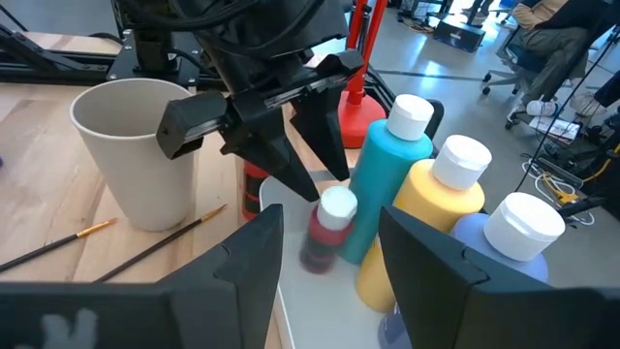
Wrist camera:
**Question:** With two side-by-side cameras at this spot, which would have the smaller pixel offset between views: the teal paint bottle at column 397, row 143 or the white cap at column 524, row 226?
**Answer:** the teal paint bottle

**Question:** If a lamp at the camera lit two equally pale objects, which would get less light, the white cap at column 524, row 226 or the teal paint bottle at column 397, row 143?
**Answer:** the teal paint bottle

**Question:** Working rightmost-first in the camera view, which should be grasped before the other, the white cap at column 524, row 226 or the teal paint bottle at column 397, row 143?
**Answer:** the white cap

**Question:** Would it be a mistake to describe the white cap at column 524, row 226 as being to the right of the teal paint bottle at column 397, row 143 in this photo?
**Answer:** no

